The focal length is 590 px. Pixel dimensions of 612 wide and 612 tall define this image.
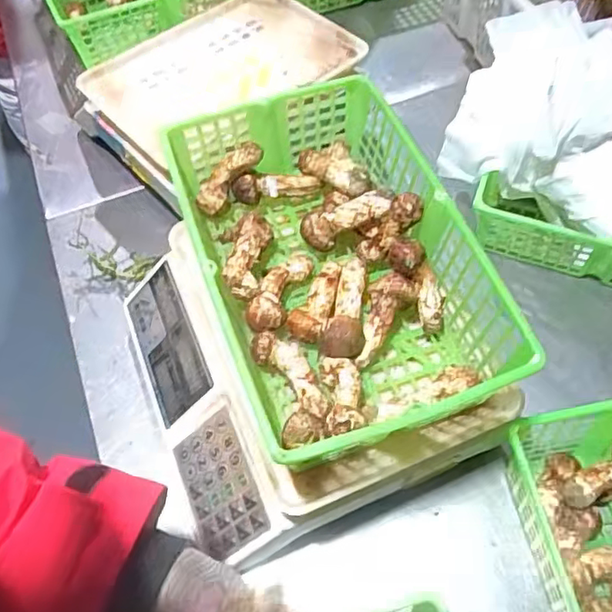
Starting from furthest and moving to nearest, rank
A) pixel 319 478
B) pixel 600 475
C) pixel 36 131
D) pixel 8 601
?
1. pixel 36 131
2. pixel 600 475
3. pixel 319 478
4. pixel 8 601

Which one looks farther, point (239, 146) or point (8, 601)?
point (239, 146)

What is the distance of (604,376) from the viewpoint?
2.224 feet

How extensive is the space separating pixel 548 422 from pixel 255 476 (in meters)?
0.27

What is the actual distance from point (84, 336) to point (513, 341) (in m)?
0.49

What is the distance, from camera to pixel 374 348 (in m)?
0.52

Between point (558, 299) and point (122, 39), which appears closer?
point (558, 299)

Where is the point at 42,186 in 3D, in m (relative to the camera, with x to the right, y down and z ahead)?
(-0.383, -0.174, 0.864)

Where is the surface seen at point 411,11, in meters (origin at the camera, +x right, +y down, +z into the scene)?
(0.204, -0.568, 1.144)

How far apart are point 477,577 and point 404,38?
90.1cm

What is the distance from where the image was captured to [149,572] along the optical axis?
38.3 cm

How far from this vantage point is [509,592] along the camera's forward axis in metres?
0.56

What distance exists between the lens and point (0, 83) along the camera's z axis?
1436mm

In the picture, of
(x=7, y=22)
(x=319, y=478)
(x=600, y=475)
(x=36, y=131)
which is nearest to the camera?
(x=319, y=478)

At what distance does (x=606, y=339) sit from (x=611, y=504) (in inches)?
8.39

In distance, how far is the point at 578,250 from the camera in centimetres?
72.0

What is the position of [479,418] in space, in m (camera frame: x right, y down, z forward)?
(0.153, 0.100, 0.524)

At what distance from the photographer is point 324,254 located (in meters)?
0.60

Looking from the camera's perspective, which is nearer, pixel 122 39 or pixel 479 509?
pixel 479 509

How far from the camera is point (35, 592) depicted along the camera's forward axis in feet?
1.12

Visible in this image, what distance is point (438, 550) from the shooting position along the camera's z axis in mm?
607

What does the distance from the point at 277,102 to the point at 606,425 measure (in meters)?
0.45

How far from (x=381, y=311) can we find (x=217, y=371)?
0.17 m
